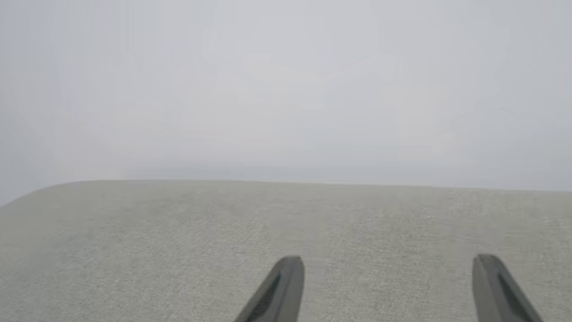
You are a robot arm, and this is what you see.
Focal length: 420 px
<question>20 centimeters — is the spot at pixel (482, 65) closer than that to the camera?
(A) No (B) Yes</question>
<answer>(A) No</answer>
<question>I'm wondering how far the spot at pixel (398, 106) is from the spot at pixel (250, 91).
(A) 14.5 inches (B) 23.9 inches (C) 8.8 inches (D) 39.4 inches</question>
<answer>(C) 8.8 inches</answer>
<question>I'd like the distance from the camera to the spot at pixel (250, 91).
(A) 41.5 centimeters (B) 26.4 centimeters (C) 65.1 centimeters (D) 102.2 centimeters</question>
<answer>(C) 65.1 centimeters</answer>
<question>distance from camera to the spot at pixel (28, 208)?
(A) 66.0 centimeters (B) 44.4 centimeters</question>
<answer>(A) 66.0 centimeters</answer>
